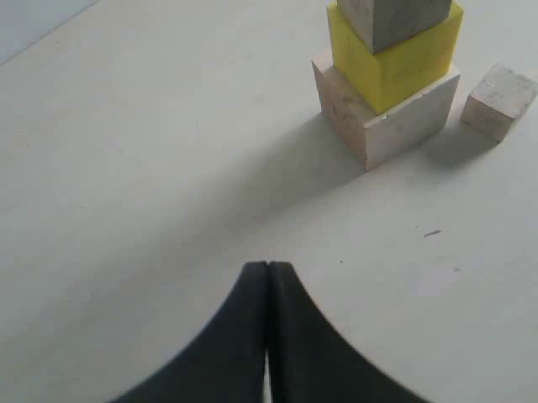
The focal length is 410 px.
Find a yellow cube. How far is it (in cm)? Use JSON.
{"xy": [387, 75], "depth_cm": 26.6}
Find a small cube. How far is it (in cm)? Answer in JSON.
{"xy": [505, 92], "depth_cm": 32.9}
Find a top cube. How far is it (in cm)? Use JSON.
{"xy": [383, 23], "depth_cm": 23.3}
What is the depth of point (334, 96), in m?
0.335
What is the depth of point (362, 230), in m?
0.354
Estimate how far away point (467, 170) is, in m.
0.353
